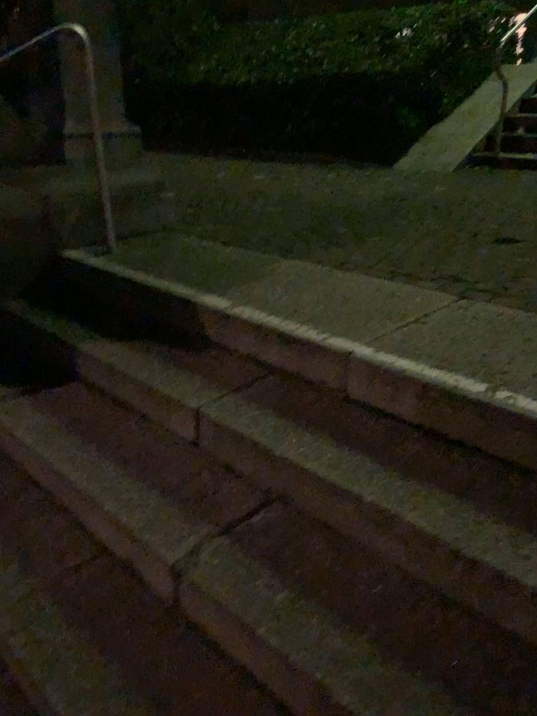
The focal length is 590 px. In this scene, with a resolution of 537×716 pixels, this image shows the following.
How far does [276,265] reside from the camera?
2355mm

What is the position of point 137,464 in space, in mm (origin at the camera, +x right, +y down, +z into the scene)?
(-377, 330, 1715)

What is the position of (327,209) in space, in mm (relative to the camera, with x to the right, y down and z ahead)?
(351, -823, 3475)

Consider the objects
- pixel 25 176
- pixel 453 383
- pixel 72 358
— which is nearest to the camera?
pixel 453 383

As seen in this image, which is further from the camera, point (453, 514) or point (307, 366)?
point (307, 366)

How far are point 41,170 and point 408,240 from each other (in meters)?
1.74

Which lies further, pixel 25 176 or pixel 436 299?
pixel 25 176

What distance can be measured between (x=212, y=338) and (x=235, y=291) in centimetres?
27

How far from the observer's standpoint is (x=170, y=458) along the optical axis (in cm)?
167

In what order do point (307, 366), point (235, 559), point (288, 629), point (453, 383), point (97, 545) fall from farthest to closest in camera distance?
point (307, 366) > point (97, 545) > point (453, 383) > point (235, 559) > point (288, 629)

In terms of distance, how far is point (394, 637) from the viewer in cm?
114

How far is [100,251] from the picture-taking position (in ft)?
9.16

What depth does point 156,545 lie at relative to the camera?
4.72 ft

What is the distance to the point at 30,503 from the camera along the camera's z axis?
1.80 meters

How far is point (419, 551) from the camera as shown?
1254 millimetres

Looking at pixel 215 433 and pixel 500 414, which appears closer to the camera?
pixel 500 414

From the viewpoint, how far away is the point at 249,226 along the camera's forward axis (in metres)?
3.14

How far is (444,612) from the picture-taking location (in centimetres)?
117

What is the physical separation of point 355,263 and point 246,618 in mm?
1621

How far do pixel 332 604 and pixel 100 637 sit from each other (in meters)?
0.54

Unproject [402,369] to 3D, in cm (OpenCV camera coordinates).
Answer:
(36, 5, 158)

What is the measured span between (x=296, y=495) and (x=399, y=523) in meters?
0.29

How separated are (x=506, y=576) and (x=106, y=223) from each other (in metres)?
2.40
